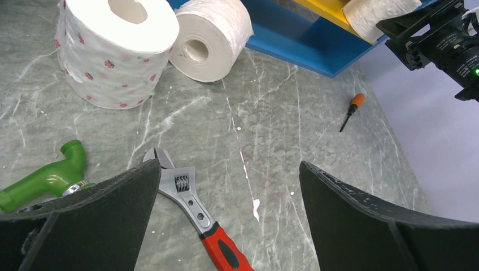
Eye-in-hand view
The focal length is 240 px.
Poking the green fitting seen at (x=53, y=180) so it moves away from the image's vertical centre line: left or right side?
right

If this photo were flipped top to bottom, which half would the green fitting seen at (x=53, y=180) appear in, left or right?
left

